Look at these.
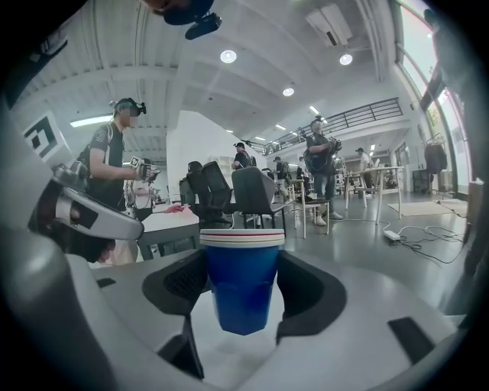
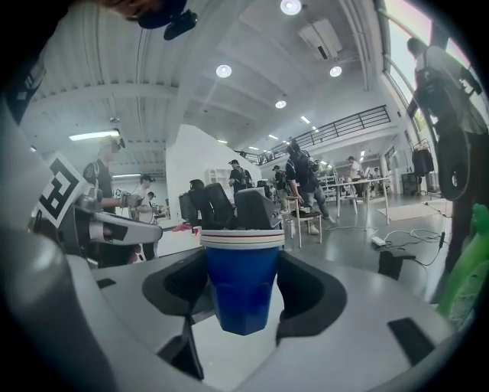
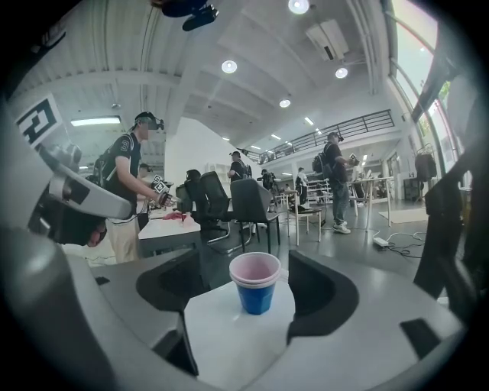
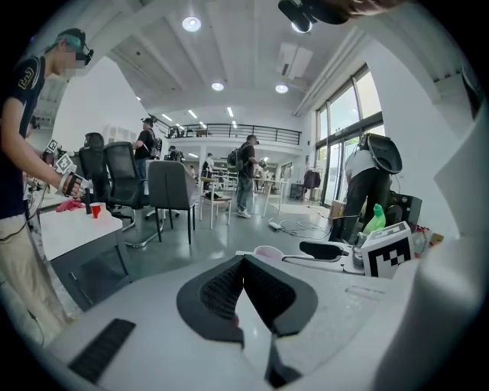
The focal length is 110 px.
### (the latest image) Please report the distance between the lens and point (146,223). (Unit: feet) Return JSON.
{"estimate_ft": 4.4}

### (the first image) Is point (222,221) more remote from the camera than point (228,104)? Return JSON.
{"estimate": false}

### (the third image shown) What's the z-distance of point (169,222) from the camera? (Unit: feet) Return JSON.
{"estimate_ft": 3.2}

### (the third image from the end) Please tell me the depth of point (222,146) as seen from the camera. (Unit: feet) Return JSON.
{"estimate_ft": 14.5}

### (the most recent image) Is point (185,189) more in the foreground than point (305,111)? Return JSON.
{"estimate": true}

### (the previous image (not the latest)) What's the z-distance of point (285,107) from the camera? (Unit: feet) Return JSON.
{"estimate_ft": 17.3}

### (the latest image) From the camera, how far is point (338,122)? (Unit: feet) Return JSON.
{"estimate_ft": 9.5}

